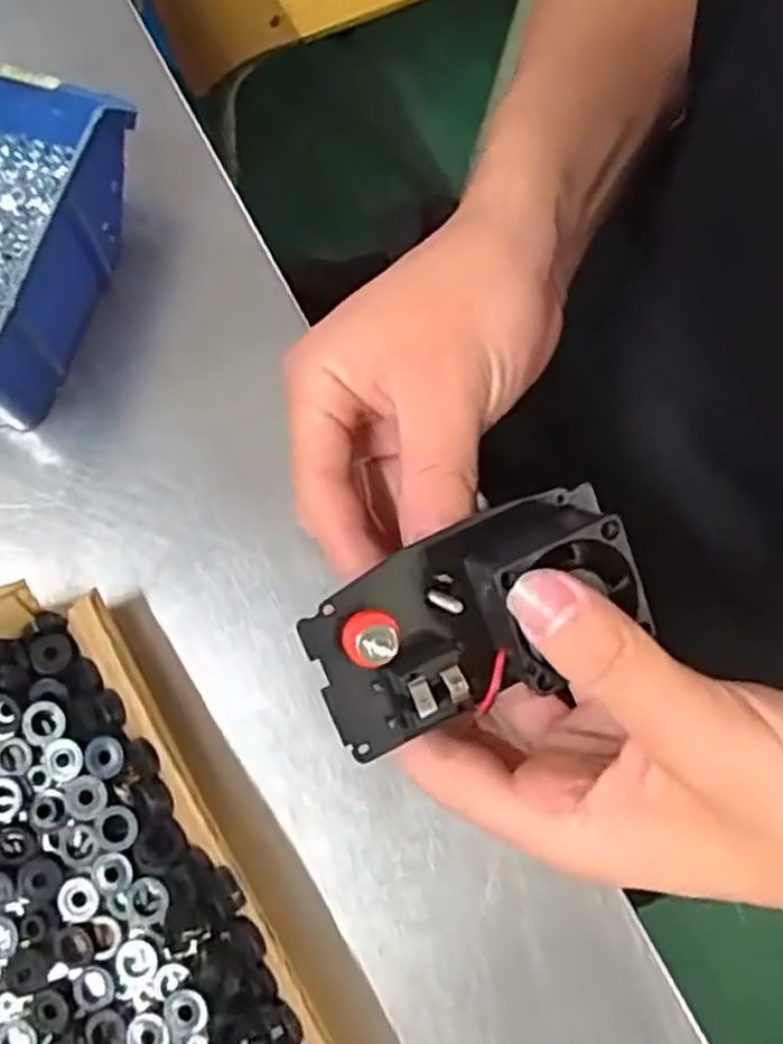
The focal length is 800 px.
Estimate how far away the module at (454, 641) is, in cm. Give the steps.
Opposite edges: (322, 688), (638, 571)
Physical size ≈ 9.8 cm
Size in pixels = √((638 − 322)² + (688 − 571)²) = 337 px
Distance from the camera = focal length × physical size / size in pixels = 800 × 9.8 / 337 = 23.3 cm
